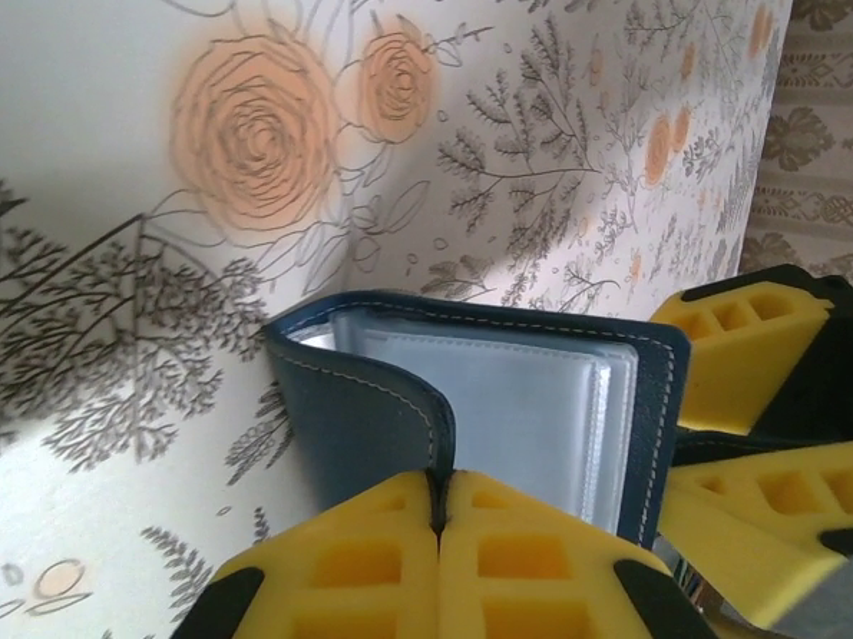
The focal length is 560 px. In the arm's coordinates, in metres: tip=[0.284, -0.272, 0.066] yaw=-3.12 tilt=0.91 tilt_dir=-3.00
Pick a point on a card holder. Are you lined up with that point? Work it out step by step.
Card holder: at (366, 426)
Where the gripper would land, going straight down: (246, 401)
Offset right in the image ≈ 0.010 m
Offset up in the image ≈ -0.001 m
Image right, in the arm's axes = (cos(yaw), sin(yaw)) = (cos(-3.12), sin(-3.12)) = (-1.000, -0.022)
Image up, in the arm's axes = (-sin(yaw), cos(yaw)) = (0.022, -1.000)
Move = offset right * image right + offset up * image up = 0.010 * (-1.000, -0.022) + (-0.001) * (0.022, -1.000) = (-0.010, 0.001) m
Target = tip + move = (0.284, -0.272) + (-0.010, 0.001) = (0.274, -0.271) m
Length of the move = sqrt((-0.010)^2 + 0.001^2) = 0.010 m
Lined up (within 0.02 m)? 0.010 < 0.02, so yes
